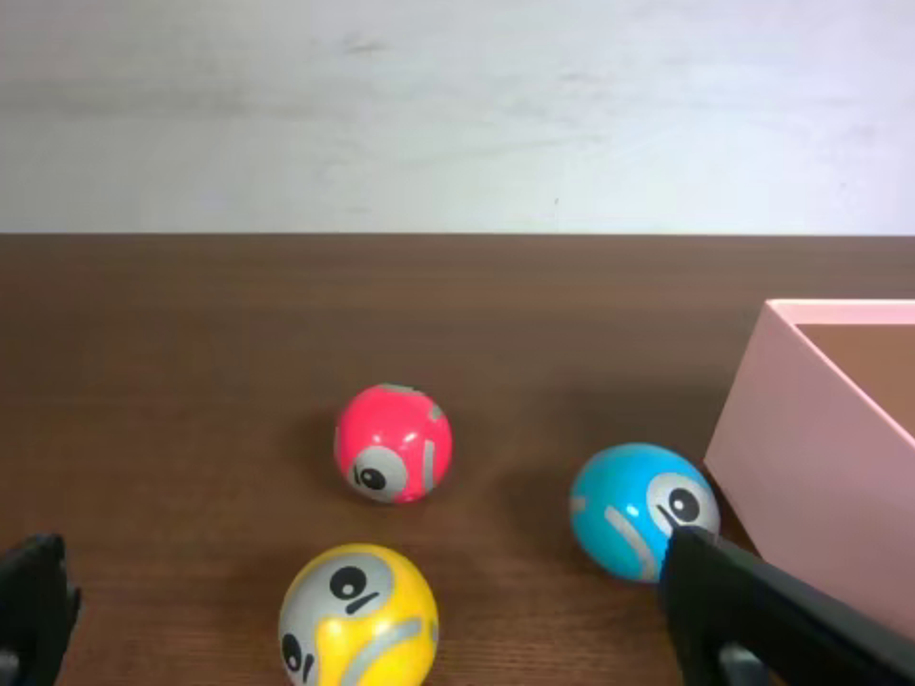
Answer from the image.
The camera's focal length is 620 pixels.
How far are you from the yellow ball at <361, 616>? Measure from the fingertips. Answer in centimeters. 12.0 cm.
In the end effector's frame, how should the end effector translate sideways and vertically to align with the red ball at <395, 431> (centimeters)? Right by 1.0 cm; down by 9.2 cm.
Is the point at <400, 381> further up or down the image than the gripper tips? Up.
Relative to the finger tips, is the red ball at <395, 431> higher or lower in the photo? Higher.
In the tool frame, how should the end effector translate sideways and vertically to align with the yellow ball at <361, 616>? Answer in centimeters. Left by 0.4 cm; down by 9.7 cm.
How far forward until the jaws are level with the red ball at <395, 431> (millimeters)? 172 mm.
